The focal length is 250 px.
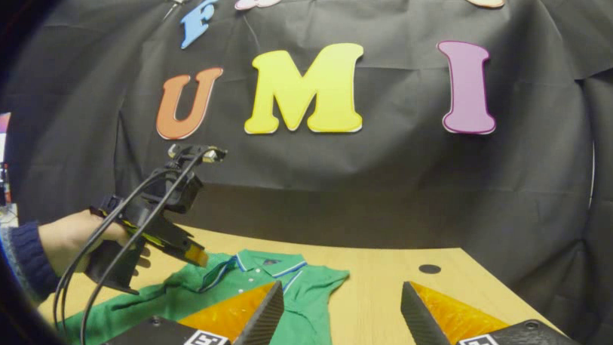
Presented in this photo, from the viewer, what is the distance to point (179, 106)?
2.604 feet

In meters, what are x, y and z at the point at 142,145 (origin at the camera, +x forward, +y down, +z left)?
(0.818, -0.130, 0.684)

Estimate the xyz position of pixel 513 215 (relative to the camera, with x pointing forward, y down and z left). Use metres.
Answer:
(0.450, 0.127, -0.536)

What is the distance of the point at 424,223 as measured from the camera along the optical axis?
564mm

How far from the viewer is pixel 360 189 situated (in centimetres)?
59.6

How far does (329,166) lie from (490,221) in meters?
0.467

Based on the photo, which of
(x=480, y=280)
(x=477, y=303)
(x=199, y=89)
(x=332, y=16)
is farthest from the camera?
(x=199, y=89)

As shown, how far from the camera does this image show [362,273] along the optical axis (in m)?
0.469

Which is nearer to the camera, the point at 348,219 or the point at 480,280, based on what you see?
the point at 480,280

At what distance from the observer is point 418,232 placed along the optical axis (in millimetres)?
575

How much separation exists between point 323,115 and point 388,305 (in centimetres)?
52.7

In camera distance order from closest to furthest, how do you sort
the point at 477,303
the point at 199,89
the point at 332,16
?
the point at 477,303 < the point at 332,16 < the point at 199,89

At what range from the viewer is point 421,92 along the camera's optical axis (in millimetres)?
532

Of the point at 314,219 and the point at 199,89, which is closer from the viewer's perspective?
the point at 314,219

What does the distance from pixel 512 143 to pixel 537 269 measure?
0.434 m

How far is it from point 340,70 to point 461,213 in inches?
21.81

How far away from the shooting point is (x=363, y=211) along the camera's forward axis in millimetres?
604

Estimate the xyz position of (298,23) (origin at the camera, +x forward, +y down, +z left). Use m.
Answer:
(0.689, -0.587, 0.053)

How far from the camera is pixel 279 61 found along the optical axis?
69.0 centimetres

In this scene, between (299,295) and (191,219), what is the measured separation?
55.6cm

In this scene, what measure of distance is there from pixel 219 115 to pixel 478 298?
34.52 inches

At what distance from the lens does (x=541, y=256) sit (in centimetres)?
38.7

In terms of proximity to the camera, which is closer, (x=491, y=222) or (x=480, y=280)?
(x=480, y=280)
